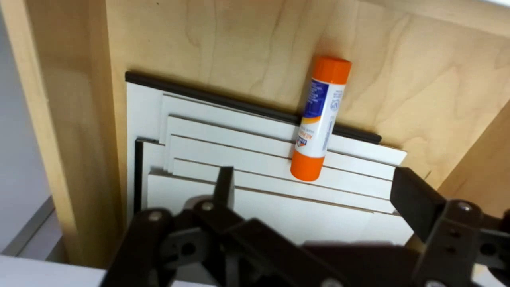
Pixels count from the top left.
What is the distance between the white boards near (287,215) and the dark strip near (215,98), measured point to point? 15 cm
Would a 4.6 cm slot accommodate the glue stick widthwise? yep
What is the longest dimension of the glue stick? 11 cm
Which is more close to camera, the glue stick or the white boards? the glue stick
